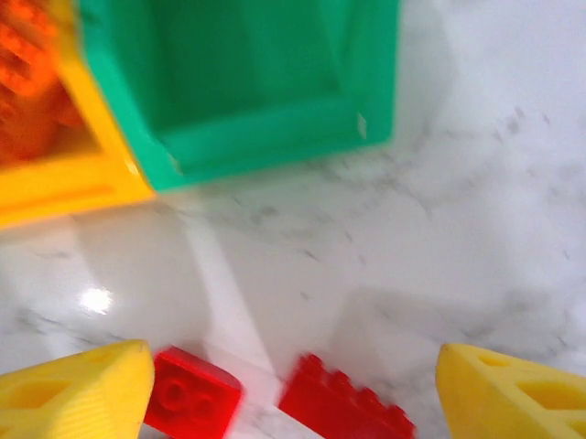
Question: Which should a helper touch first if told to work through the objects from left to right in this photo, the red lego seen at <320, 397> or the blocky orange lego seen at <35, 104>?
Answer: the blocky orange lego

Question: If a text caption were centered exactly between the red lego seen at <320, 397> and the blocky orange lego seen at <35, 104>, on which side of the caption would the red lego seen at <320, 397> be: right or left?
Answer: right

